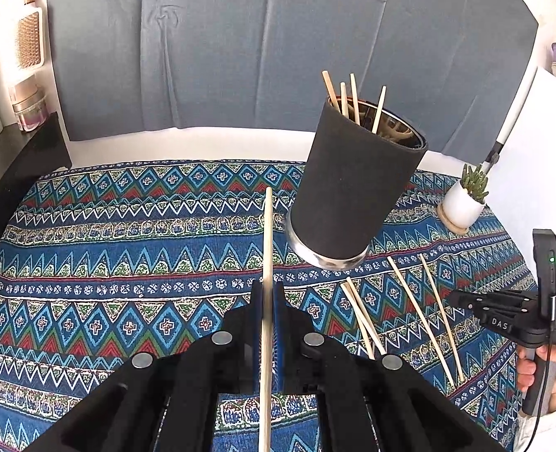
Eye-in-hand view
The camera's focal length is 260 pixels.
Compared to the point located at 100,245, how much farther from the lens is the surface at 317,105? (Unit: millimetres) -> 205 mm
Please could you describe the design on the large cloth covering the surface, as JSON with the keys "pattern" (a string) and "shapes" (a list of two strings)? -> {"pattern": "geometric bands", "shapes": ["diamonds", "zigzags"]}
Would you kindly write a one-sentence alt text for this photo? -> A black gripper hovers over a patterned blue cloth with wooden sticks, a dark cylindrical container and a small potted plant.
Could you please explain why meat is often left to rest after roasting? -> Resting lets the juices settle back through the meat, so less is lost when it is carved.
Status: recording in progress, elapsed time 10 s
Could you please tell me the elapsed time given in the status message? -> 10 s
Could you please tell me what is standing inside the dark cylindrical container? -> Thin wooden sticks
